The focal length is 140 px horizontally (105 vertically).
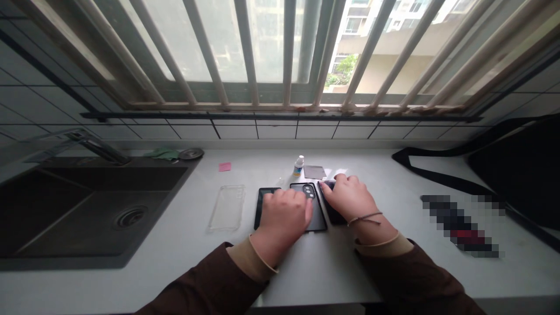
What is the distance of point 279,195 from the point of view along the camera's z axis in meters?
0.31

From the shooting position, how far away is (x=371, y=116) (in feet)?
1.59

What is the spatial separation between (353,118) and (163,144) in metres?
0.75

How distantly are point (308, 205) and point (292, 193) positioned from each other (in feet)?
0.18

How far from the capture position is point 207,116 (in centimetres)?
46.8

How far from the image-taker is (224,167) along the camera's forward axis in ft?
1.64

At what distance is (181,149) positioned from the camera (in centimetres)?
56.8

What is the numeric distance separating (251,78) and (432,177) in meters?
0.70

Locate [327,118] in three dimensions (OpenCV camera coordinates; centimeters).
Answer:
(15.2, -18.7, 49.4)

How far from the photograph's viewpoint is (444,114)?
0.49 metres

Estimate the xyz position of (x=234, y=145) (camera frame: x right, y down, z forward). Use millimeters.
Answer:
(-213, -71, 594)

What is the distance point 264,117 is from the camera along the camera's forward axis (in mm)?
487

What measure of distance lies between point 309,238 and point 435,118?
0.68 m

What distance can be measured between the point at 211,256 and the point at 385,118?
2.255 ft

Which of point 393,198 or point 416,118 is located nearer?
point 393,198

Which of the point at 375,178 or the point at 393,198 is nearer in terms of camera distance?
the point at 393,198

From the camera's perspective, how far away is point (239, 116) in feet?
1.55

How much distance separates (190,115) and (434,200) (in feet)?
2.62

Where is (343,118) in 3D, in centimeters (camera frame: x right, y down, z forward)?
(21.1, -18.8, 49.8)

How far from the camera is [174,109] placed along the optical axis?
456 mm
